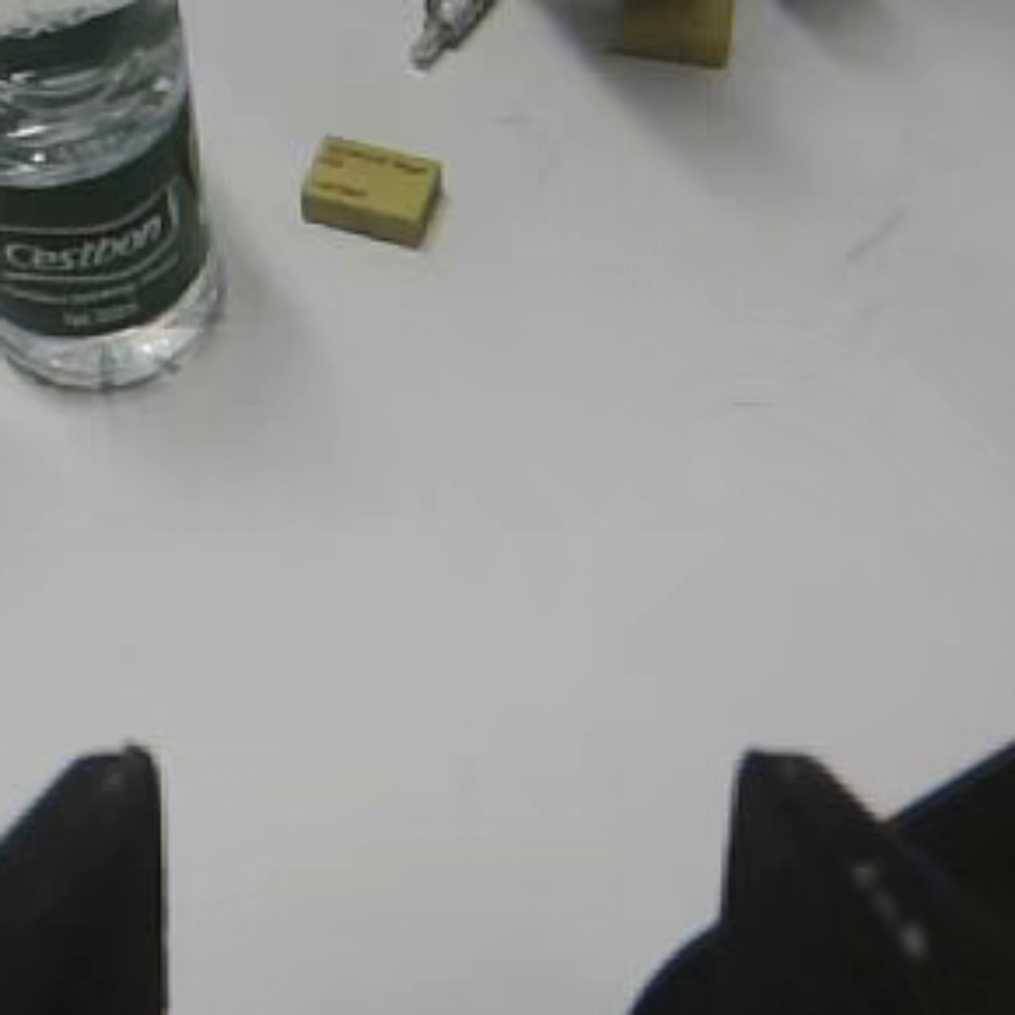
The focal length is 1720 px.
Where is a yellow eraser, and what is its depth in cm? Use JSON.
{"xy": [379, 194], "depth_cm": 43.5}
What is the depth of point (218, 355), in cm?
42.0
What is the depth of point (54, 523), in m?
0.394
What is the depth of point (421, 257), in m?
0.437
